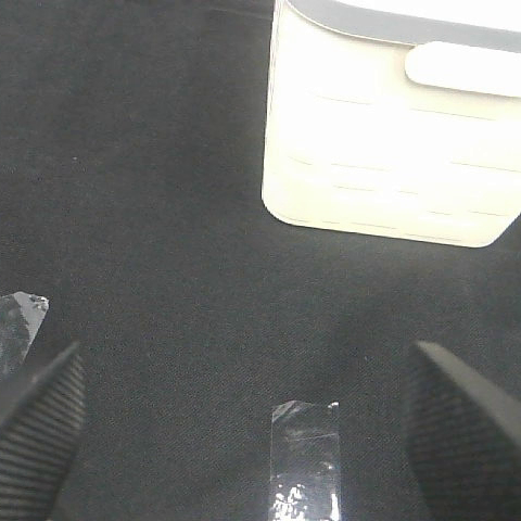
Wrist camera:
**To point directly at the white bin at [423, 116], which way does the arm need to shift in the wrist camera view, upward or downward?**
Up.

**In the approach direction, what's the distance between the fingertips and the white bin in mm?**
Approximately 258 millimeters.

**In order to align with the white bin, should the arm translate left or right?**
Right.

